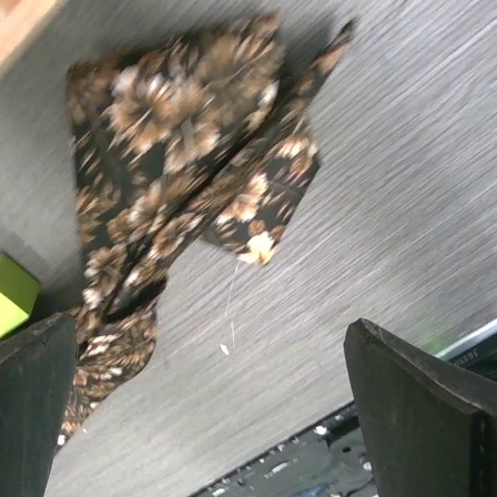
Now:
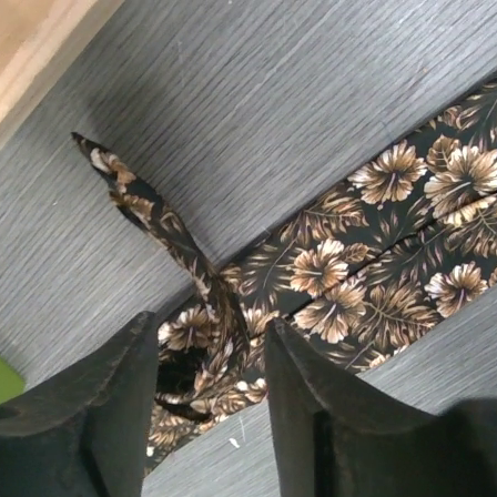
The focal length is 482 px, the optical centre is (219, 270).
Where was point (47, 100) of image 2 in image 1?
out of view
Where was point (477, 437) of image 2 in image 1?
on the gripper
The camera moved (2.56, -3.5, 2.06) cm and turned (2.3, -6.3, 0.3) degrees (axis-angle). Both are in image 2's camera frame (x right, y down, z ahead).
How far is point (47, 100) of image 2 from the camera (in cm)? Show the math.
Same point in image 1: out of view, so can't triangulate
Depth: about 16.1 cm
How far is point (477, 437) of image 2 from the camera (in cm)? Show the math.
Same point in image 1: it moves with the camera, so can't triangulate
Depth: about 3.4 cm
